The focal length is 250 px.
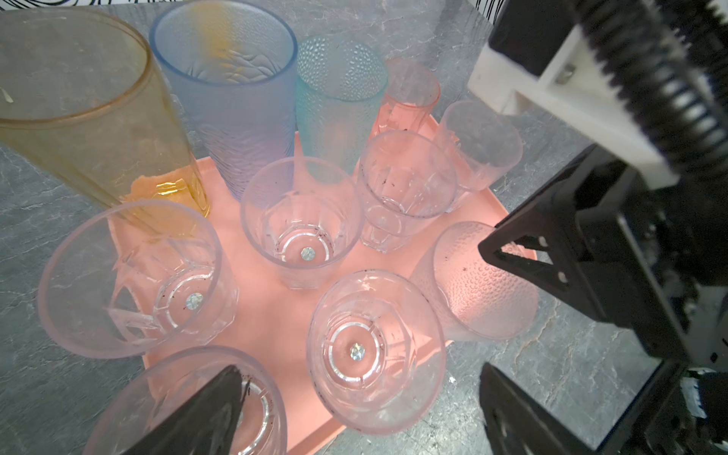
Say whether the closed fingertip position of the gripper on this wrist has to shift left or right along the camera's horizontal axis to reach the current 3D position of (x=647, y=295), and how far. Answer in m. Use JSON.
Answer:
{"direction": "right", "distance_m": 0.104}

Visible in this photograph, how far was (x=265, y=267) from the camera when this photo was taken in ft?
0.80

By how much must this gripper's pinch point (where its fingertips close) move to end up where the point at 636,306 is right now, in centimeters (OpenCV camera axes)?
(10.7, -2.4, 0.4)

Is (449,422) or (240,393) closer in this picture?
(240,393)

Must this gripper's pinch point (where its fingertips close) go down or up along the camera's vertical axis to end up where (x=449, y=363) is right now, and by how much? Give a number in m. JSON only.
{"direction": "down", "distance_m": 0.067}

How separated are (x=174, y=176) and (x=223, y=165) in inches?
1.36

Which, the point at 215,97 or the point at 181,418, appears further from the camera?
the point at 215,97

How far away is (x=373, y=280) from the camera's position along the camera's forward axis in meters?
0.17

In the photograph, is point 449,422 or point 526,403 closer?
point 526,403

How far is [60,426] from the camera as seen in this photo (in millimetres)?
175

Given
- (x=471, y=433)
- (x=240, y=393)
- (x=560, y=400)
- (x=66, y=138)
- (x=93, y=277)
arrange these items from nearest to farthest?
1. (x=240, y=393)
2. (x=66, y=138)
3. (x=93, y=277)
4. (x=471, y=433)
5. (x=560, y=400)

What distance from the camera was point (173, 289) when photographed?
8.64 inches

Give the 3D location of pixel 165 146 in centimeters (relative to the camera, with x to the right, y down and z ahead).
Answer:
(-12.5, -5.0, 16.1)

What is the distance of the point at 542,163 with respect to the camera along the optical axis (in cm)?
39.4

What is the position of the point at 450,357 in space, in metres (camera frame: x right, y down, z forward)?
(0.085, 0.114, 0.245)

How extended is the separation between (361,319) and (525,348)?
175mm

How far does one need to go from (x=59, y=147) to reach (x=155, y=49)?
2.64 inches

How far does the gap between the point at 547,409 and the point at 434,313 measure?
188 mm

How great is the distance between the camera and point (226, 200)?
0.26m

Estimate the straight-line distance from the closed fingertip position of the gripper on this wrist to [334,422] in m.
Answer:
0.14

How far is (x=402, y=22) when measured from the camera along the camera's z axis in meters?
0.48

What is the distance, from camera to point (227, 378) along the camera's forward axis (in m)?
0.08

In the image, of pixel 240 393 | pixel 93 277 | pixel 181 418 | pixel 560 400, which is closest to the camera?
pixel 181 418

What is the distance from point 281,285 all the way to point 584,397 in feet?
1.04

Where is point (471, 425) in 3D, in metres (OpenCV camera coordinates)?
(0.096, 0.160, 0.224)

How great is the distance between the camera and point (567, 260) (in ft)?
0.40

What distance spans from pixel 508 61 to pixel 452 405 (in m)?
0.24
